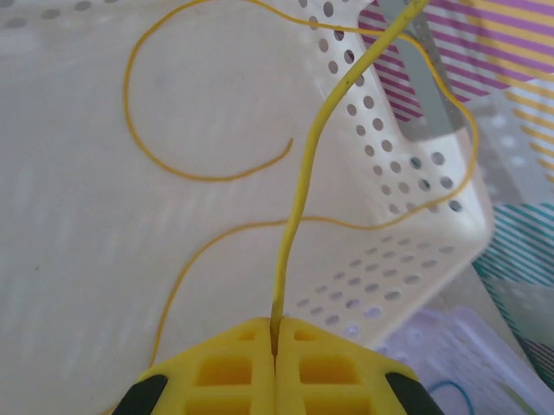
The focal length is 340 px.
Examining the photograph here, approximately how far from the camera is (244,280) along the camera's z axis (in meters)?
0.213

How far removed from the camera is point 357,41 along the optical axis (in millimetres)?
218

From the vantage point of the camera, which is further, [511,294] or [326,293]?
[511,294]

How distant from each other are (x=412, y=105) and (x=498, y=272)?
18.5 cm

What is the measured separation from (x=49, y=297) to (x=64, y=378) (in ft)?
0.143

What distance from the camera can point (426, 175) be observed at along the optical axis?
0.202m

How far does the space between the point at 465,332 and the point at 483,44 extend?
16.2 centimetres

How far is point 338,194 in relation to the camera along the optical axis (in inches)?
9.40

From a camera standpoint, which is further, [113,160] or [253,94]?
[253,94]

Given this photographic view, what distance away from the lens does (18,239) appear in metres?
0.169

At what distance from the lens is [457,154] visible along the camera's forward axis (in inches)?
7.16

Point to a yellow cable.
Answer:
(303, 191)

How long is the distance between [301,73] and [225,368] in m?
0.202

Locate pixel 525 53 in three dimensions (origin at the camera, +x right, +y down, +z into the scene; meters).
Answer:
(0.136, -0.083, 0.180)

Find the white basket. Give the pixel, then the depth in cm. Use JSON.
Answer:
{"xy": [416, 220], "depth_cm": 20.8}

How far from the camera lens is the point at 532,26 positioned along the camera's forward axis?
170 mm

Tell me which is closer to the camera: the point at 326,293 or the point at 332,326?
the point at 332,326

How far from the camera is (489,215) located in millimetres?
181

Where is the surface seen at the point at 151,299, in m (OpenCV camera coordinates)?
(-0.068, 0.052, 0.193)
